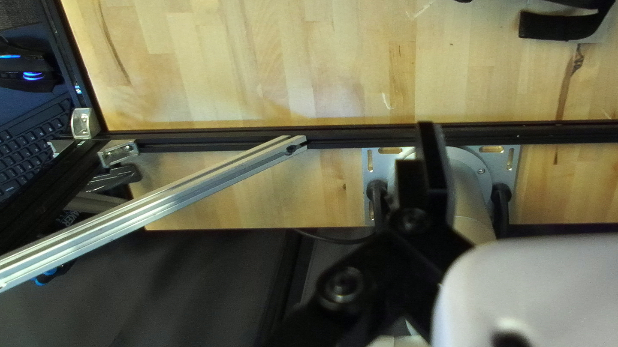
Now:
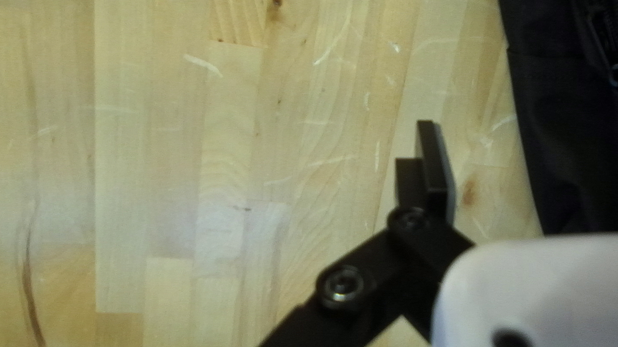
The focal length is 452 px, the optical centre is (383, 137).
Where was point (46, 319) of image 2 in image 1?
[124, 59]
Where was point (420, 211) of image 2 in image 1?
on the gripper
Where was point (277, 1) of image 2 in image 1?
out of view
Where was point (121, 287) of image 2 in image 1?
[157, 35]
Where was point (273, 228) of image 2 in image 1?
out of view
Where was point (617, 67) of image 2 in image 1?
out of view
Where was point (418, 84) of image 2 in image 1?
out of view
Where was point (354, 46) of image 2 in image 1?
out of view
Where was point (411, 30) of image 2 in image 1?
out of view
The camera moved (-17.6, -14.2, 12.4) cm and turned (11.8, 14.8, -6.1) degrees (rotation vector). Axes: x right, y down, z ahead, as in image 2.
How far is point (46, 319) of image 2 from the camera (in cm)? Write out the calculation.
In image 1: (124, 59)
Lens distortion: small
With the camera's turn undone = (124, 59) rotated by (-11.8, -14.8, 6.1) degrees = (-46, 108)
Shift in y = 108 - 319 = -211 px
Pixels from centre = 108 - 137 = -29 px
Depth = (focal length * move down - pixels from centre * move ahead) / shift = (452 * (-14.2) - (-29) * 12.4) / (-211) = (-6418.4 - (-359.6)) / (-211) = -6058.8 / (-211) = 28.7 cm
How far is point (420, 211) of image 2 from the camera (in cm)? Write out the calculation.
In image 1: it moves with the camera, so can't triangulate
Estimated depth ≈ 10.8 cm
